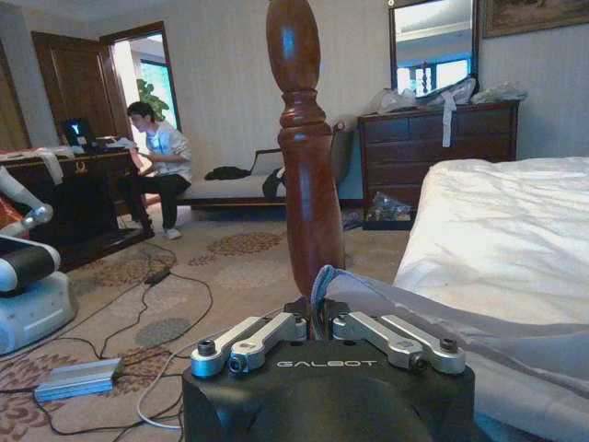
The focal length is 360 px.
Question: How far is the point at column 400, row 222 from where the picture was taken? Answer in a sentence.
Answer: The estimated depth of the point at column 400, row 222 from the camera is 111.0 in.

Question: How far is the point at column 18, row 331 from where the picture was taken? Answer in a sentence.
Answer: The estimated depth of the point at column 18, row 331 from the camera is 62.0 in.

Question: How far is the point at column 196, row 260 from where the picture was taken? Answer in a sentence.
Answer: The estimated depth of the point at column 196, row 260 from the camera is 101.5 in.

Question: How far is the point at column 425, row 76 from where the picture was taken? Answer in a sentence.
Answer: The estimated depth of the point at column 425, row 76 from the camera is 123.2 in.

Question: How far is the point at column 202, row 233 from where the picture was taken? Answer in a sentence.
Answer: The estimated depth of the point at column 202, row 233 from the camera is 128.8 in.

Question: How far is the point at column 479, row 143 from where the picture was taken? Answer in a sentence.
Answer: The estimated depth of the point at column 479, row 143 from the camera is 107.7 in.

